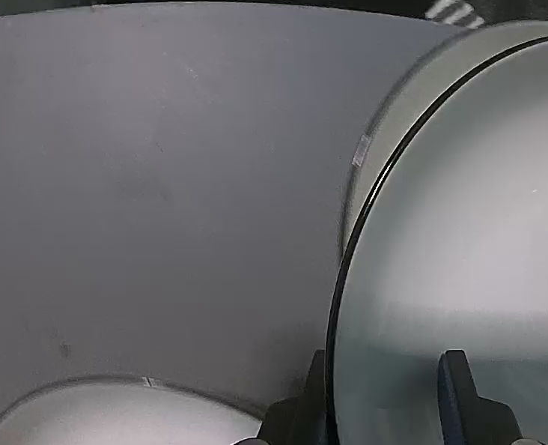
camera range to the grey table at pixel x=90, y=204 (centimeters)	16.8
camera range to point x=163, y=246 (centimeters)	16.7
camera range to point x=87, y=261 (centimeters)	16.7
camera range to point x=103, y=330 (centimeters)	16.6
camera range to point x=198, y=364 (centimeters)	16.4
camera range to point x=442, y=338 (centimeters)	11.4
